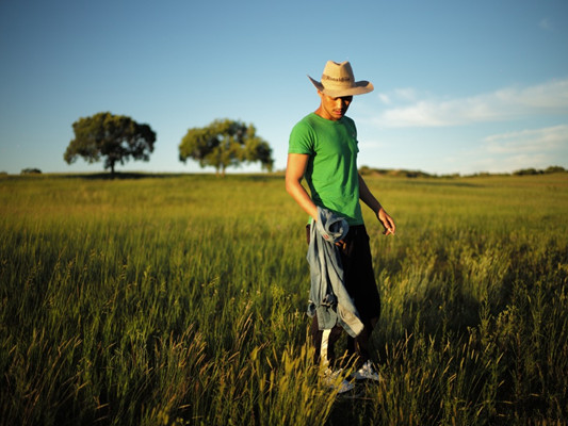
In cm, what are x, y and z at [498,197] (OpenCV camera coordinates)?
(1430, -104, 2170)

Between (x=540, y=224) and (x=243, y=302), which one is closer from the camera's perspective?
(x=243, y=302)

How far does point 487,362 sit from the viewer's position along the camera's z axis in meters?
2.31

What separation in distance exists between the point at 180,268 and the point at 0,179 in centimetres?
1359

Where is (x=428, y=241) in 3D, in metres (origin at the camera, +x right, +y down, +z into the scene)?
(3.37, 0.66, 7.56)

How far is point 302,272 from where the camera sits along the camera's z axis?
16.1 ft

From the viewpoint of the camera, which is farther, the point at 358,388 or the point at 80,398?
the point at 358,388

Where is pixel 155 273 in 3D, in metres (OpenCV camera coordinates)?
(-1.68, 0.78, 4.23)

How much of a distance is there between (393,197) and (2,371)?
2299 centimetres

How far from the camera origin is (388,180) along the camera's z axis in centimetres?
4576

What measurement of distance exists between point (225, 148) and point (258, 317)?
55.0 meters

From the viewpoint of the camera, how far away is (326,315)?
2211mm

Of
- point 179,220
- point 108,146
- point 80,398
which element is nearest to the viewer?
point 80,398

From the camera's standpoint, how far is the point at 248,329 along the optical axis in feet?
9.26

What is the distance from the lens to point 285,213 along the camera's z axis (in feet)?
39.6

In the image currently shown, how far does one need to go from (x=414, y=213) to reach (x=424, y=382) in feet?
39.2

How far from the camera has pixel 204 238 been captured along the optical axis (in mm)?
6596

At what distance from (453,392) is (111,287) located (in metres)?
3.26

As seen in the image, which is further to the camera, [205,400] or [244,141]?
[244,141]

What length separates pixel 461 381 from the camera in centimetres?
215

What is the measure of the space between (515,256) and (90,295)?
726cm

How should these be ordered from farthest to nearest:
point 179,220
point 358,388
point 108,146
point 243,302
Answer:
point 108,146
point 179,220
point 243,302
point 358,388

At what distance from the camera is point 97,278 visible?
376 centimetres
